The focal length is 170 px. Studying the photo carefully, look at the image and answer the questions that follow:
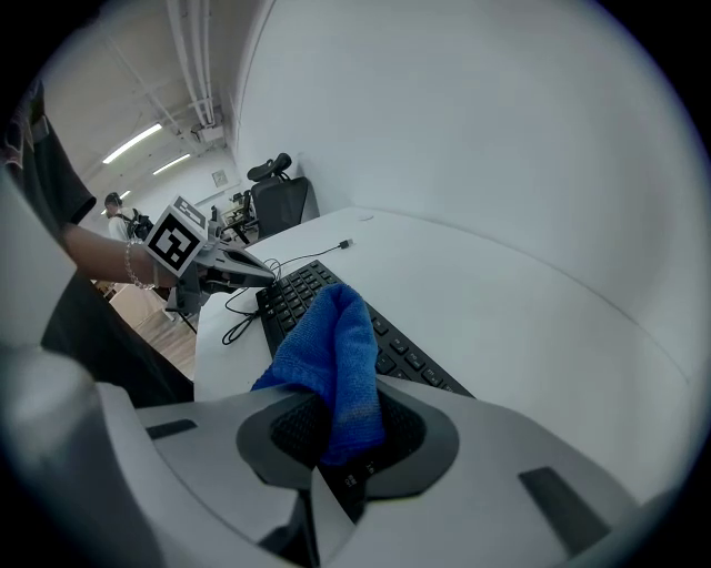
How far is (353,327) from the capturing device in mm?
101

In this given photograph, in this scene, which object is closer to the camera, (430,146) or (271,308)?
(271,308)

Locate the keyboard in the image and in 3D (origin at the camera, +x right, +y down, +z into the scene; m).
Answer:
(298,294), at (-0.081, 0.010, 0.246)

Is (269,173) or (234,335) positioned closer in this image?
(234,335)

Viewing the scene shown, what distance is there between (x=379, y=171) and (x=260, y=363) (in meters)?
0.59

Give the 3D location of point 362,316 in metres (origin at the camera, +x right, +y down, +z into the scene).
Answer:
(0.007, 0.018, 0.105)

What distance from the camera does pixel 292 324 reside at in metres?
0.20

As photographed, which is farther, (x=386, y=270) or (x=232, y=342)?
(x=386, y=270)

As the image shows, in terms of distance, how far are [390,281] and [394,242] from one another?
138 millimetres

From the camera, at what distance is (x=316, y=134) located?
24.06 inches

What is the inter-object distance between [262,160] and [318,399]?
2.21 metres

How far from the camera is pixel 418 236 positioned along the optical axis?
1.203ft

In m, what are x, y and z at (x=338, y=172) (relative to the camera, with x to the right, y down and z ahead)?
(-0.061, -0.501, 0.644)

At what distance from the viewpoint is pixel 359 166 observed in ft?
1.75

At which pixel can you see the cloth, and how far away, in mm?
[334,345], 98 mm

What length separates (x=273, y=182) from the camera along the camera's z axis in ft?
3.32

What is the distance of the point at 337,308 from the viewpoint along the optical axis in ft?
0.36

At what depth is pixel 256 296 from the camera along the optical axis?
270mm

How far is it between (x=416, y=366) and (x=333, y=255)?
28.9cm
